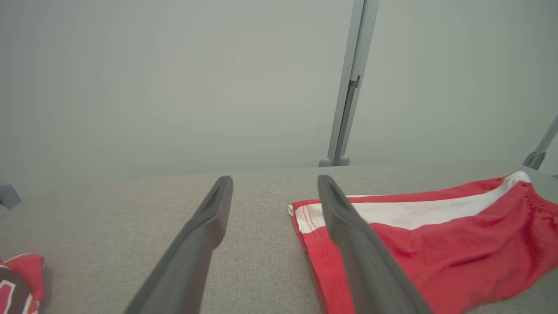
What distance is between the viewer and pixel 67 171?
0.575 metres

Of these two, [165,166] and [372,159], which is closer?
[165,166]

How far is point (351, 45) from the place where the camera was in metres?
0.574

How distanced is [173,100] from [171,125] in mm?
69

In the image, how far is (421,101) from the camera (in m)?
0.696

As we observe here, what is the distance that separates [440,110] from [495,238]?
0.679 metres

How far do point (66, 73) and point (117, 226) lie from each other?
46.5 cm

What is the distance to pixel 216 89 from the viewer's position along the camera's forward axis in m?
0.556

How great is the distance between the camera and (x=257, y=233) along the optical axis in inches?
9.80

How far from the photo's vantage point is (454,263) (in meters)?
0.184

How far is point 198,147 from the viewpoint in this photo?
2.039ft

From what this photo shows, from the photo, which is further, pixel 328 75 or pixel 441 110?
pixel 441 110

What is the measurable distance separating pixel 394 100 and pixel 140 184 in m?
0.729

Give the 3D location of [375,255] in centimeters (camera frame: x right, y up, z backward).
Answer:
(3.0, -2.7, -6.4)

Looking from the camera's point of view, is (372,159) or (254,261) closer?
(254,261)

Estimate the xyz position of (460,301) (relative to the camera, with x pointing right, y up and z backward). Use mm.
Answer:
(141, -105, -158)

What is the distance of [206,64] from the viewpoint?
1.721 ft
